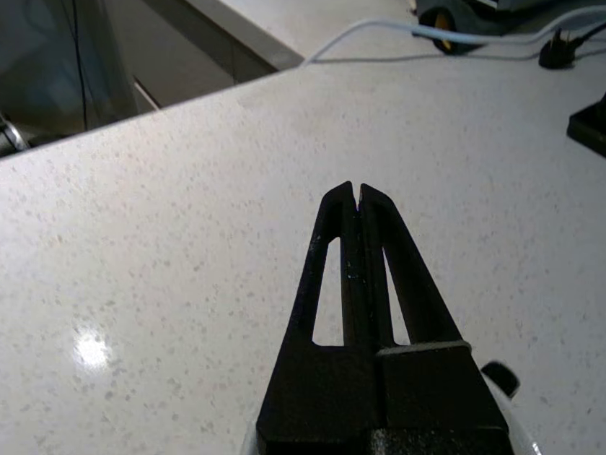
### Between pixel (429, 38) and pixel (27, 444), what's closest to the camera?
The nearer one is pixel (27, 444).

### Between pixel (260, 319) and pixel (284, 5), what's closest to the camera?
The nearer one is pixel (260, 319).

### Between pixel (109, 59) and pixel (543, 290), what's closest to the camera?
The nearer one is pixel (543, 290).

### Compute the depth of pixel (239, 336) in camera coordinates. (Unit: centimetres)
Close to 27.0 cm.

